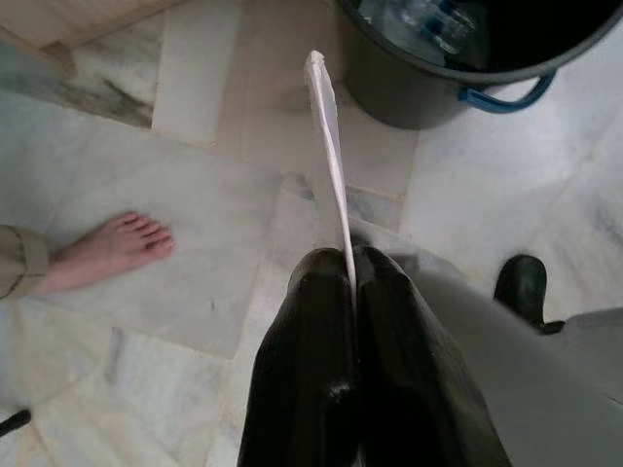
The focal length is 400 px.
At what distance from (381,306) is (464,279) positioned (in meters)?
0.596

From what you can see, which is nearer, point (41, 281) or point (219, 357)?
point (41, 281)

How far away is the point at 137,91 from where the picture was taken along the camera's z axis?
648mm

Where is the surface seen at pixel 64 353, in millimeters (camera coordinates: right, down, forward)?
(-418, 203, 658)

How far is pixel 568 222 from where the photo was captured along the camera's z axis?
61.1 centimetres

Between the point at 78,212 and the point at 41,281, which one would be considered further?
the point at 78,212

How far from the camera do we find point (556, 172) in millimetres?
613

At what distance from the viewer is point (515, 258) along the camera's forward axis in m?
0.612

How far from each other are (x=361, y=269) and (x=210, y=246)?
1.942 ft

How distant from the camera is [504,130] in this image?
0.616m

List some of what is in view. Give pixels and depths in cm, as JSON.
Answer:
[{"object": "bin", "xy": [458, 54], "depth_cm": 57.9}]

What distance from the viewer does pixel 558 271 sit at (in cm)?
61.0

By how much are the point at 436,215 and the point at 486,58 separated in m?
0.239

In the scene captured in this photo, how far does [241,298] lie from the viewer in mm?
640

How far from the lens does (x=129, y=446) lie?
2.144 ft

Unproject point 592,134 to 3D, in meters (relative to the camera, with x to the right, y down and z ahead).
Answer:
(0.436, -0.154, 0.611)

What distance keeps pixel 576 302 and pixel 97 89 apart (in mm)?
844
